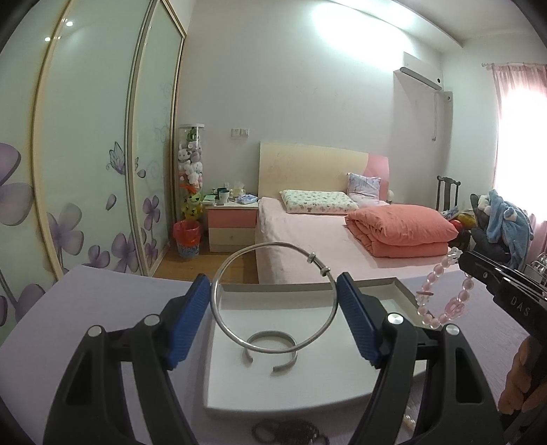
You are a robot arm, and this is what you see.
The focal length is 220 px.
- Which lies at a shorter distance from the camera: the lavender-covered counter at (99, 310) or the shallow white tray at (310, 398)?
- the shallow white tray
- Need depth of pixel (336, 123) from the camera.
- around 2.072 m
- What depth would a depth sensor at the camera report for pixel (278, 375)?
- around 0.208 m
